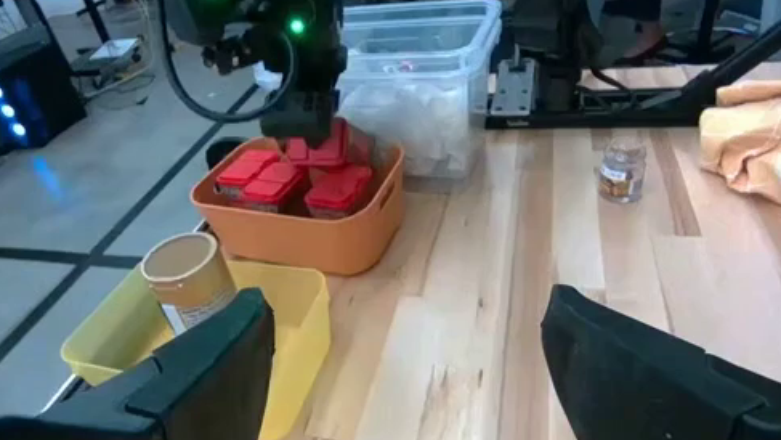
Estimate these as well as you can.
How much reach is still needed along the approach axis to get level with the tan cylinder at (185, 270)?

26.4 cm

Could you estimate how far the yellow tray at (124, 330) is from the fingertips of the gripper?

41.8 cm

Estimate depth: the orange tray at (339, 246).

50.3 cm

Looking at this frame, should the TCP go left to align with the orange tray at (339, 246)? Write 1 for yes and 0 for no.

1

how far is the tan cylinder at (185, 270) off the gripper centerline, left or right?

left by 14.4 cm

